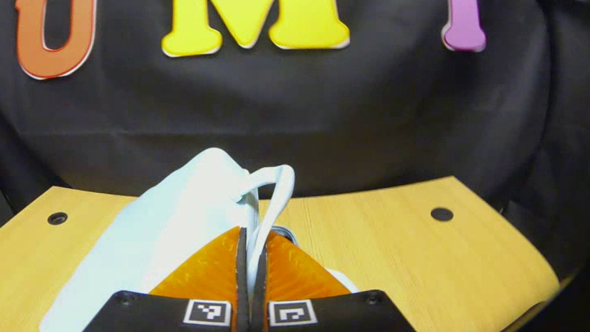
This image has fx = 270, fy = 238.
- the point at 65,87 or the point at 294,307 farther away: the point at 65,87
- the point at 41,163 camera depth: 44.3 cm
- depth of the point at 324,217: 49.1 cm
